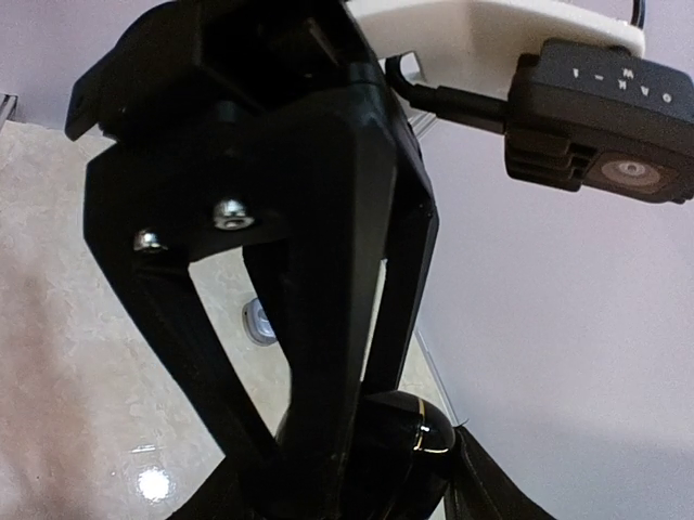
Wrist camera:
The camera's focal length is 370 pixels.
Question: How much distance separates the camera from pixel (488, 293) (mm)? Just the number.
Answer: 627

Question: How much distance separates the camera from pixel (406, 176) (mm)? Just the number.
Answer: 92

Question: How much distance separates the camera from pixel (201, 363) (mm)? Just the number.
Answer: 67

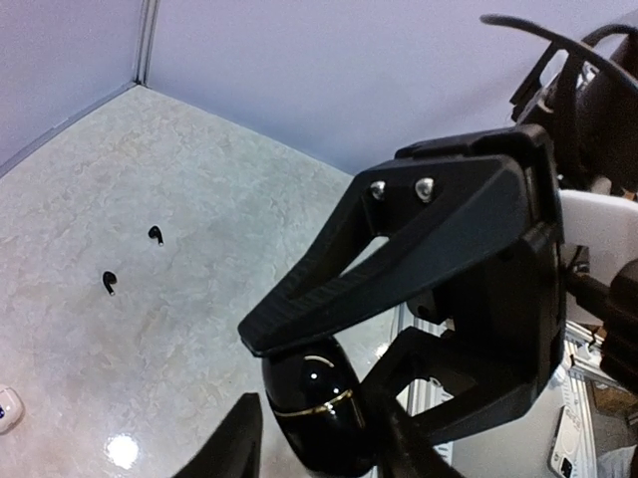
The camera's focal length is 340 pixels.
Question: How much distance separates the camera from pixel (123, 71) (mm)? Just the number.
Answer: 679

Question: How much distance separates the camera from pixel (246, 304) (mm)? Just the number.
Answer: 450

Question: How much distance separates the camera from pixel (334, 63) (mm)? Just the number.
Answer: 658

